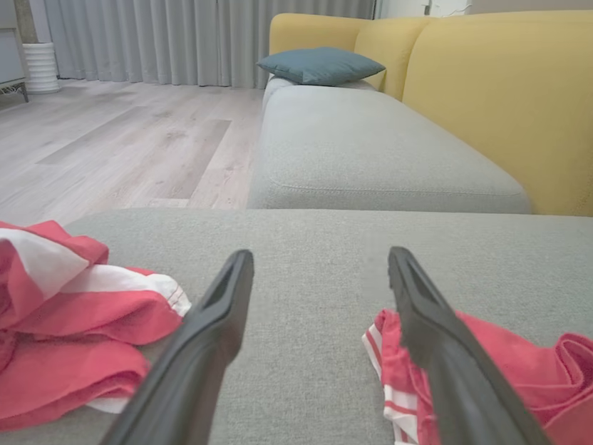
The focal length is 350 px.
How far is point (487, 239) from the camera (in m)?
0.411
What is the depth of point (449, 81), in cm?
113.9
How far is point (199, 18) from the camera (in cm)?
322.9
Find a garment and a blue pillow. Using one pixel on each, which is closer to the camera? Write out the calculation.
Garment: pixel (6, 323), depth ≈ 19.7 cm
Blue pillow: pixel (313, 66), depth ≈ 159.9 cm
Compare the depths: 19.7 < 159.9
Answer: garment
